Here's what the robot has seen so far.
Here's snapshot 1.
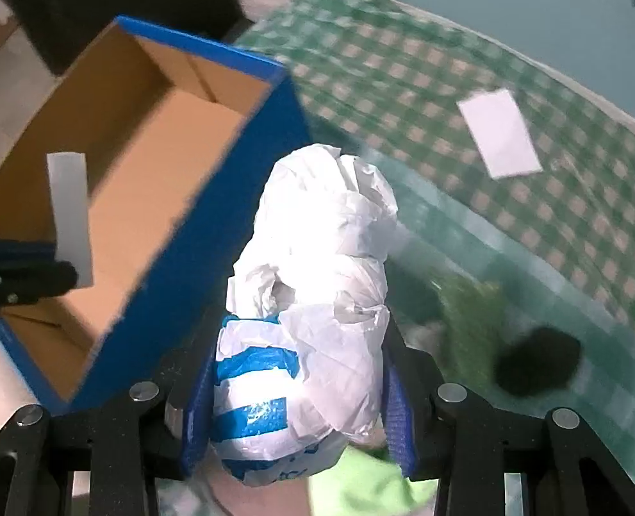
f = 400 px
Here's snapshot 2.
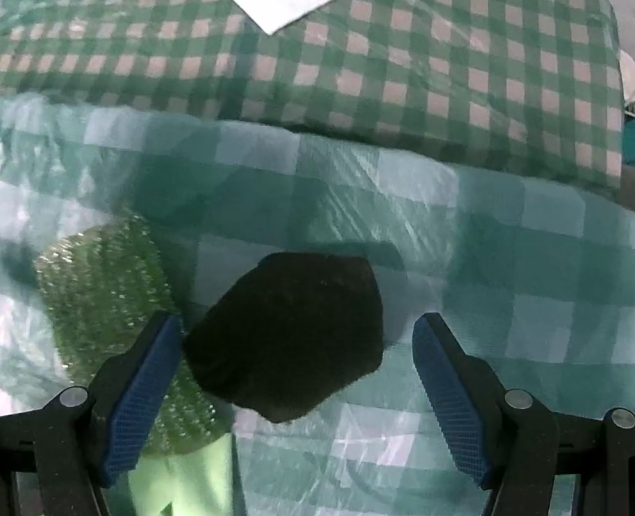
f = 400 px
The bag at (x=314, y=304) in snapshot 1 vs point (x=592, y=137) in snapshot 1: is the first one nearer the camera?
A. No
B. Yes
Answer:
B
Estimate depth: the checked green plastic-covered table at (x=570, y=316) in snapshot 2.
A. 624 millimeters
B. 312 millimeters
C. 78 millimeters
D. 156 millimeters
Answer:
D
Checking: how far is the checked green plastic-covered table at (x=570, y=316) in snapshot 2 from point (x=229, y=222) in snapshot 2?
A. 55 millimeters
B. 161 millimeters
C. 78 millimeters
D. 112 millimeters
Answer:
B
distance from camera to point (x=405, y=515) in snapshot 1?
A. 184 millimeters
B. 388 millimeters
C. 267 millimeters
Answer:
C
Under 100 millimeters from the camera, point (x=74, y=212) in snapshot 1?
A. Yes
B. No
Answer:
B
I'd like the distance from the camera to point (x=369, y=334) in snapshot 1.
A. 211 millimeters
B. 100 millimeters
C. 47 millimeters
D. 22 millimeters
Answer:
B
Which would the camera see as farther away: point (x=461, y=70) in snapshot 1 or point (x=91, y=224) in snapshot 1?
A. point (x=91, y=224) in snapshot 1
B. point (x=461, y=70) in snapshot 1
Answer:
B
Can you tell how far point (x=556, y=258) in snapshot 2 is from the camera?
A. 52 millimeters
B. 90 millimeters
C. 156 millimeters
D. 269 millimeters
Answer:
C
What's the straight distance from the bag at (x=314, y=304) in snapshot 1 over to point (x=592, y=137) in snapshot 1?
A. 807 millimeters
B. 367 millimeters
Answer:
A
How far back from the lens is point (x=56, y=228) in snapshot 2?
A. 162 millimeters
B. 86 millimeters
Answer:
A
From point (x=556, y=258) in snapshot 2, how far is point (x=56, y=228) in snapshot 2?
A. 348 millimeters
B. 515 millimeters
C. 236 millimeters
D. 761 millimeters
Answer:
C
